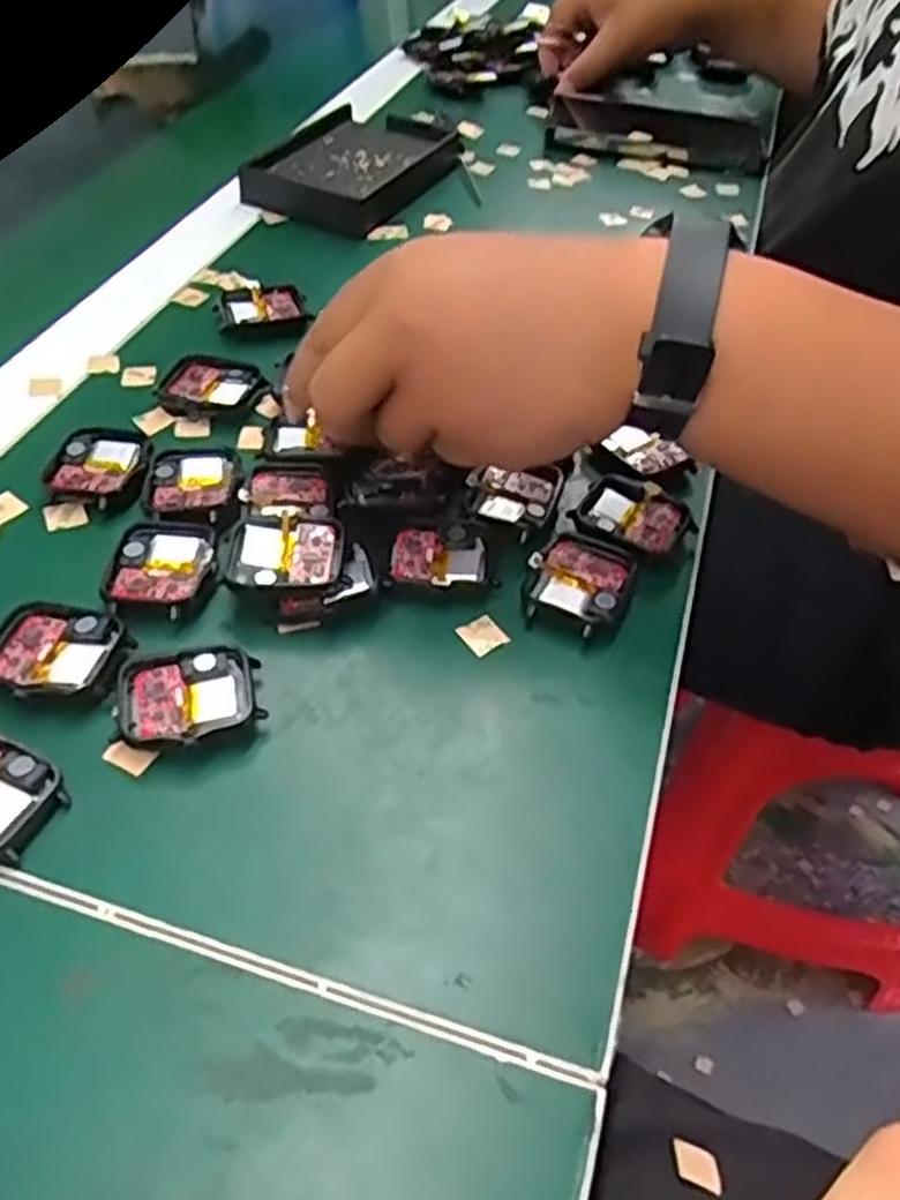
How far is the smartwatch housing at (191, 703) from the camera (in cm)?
30.3
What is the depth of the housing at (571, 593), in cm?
35.0
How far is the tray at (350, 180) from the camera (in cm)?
60.4
